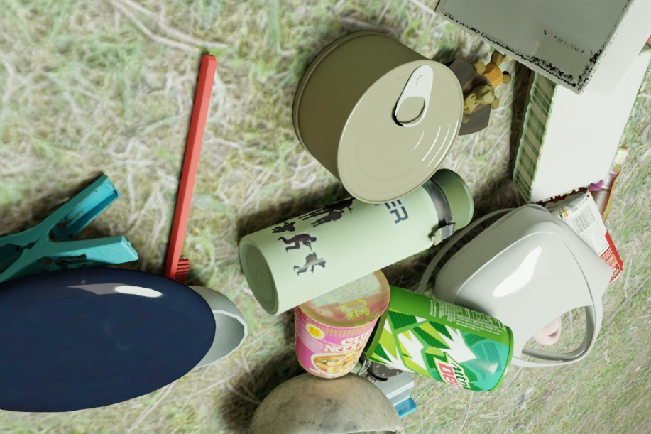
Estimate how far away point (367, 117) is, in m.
0.514
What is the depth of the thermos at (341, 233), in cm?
62.2
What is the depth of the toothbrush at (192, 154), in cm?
51.6
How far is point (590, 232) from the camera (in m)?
0.786
